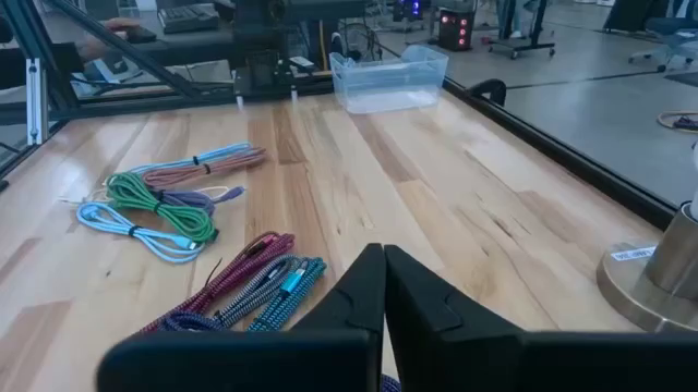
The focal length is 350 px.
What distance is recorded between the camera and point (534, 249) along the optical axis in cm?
32.8

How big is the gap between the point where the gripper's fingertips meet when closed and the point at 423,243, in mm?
241

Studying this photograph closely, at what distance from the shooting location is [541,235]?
346 mm

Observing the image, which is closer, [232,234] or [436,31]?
[232,234]

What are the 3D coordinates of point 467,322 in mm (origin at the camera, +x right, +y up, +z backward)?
(20, -21, -60)

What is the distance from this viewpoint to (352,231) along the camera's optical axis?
0.36 meters

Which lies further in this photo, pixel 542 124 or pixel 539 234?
pixel 542 124

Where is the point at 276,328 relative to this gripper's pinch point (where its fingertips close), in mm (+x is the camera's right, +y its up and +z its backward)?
(-64, -77, -150)

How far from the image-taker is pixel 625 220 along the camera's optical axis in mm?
361

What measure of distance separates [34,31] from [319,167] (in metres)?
0.52

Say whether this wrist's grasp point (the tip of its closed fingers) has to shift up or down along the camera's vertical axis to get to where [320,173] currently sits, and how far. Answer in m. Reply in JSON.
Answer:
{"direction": "up", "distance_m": 0.050}

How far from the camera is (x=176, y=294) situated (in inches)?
11.63

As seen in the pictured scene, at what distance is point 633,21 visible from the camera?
177.33 inches

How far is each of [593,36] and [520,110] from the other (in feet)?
11.11

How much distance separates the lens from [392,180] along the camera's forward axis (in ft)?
1.44

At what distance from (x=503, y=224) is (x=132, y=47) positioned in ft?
2.17

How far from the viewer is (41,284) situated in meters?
0.31

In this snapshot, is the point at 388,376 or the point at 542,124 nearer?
the point at 388,376

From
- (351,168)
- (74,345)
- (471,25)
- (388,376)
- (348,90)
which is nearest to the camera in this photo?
(388,376)

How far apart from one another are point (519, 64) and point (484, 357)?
475.5 cm

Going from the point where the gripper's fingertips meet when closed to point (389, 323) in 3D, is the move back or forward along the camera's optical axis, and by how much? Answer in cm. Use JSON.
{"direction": "back", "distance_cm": 1.7}

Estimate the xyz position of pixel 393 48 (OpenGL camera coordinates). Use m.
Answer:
(0.587, 1.987, -4.682)

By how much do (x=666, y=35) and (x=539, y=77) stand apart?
169.6 cm

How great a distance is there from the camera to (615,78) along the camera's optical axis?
358.4cm

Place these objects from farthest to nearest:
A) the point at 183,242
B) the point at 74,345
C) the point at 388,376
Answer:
the point at 183,242
the point at 74,345
the point at 388,376

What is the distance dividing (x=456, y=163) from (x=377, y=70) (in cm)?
23.4

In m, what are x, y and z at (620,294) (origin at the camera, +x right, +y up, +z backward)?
(0.207, -0.073, -0.268)
